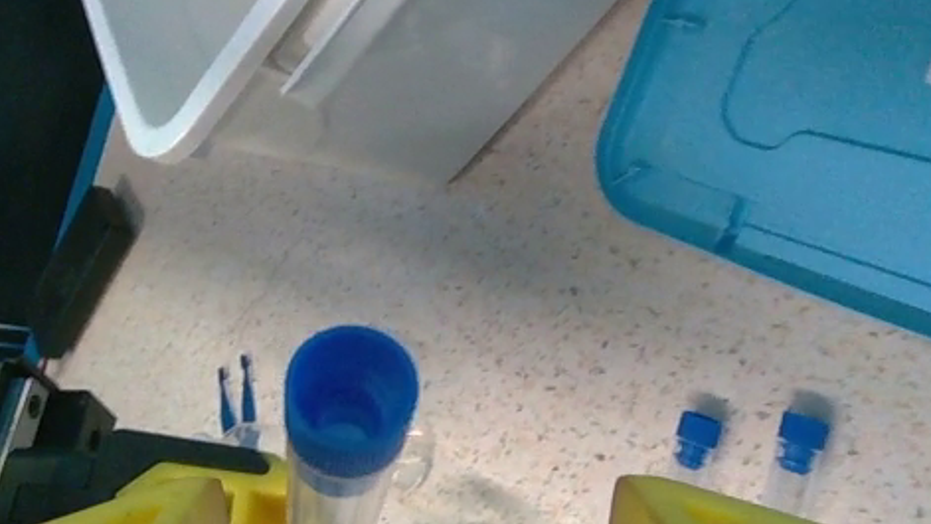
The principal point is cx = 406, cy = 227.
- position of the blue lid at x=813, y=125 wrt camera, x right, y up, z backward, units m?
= 0.158, 0.040, -0.299
